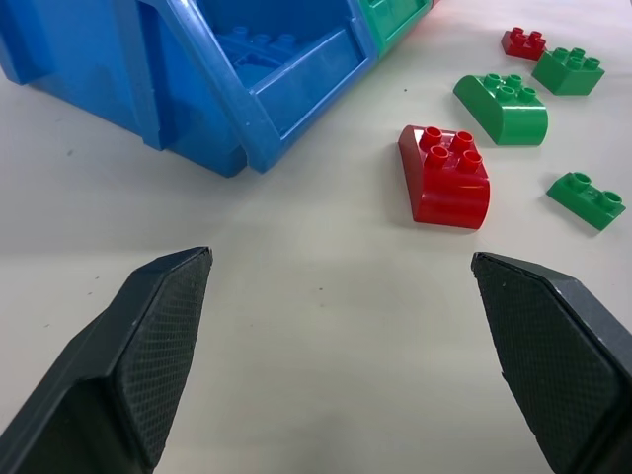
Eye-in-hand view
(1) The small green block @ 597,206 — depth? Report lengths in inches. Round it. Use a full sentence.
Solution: The camera is separated from the small green block @ 597,206 by 7in.
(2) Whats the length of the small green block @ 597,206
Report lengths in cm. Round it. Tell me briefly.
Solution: Along its longest axis, the small green block @ 597,206 measures 3cm.
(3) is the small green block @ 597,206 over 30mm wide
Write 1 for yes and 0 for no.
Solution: 0
